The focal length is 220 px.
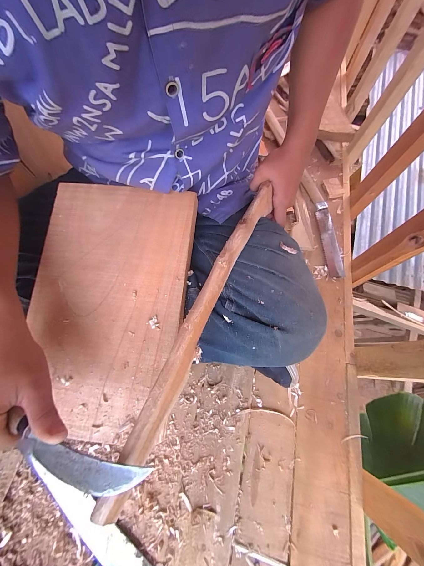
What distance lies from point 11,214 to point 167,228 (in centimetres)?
18.8

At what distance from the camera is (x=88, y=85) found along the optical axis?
173 mm

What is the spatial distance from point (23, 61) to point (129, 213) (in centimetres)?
16.4

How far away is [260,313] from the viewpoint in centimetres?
25.4

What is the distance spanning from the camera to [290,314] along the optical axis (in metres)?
0.246

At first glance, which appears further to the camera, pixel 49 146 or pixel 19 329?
pixel 49 146

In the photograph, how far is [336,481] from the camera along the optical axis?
0.368 meters

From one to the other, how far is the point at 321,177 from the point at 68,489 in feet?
2.866

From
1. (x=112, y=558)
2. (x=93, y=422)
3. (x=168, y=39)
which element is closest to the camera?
(x=168, y=39)

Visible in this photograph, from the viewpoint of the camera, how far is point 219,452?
384mm

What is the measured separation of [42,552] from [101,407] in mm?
286

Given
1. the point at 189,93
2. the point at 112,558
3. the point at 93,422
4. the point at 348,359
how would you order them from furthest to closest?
the point at 348,359, the point at 112,558, the point at 93,422, the point at 189,93

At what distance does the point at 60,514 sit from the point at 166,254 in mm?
437

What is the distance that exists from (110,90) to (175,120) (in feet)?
0.194

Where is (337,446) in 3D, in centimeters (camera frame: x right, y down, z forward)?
(21.1, 27.5, 38.7)

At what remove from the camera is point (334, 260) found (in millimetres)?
525

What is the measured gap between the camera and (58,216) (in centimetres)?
30.9

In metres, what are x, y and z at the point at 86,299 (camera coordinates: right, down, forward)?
(-0.166, 0.021, 0.289)

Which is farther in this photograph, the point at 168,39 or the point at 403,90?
the point at 403,90

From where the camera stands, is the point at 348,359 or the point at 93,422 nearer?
the point at 93,422

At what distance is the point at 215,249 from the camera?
311 millimetres

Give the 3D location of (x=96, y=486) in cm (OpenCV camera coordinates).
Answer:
(-8.6, 14.9, 16.7)

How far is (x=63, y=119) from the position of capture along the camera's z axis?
203mm
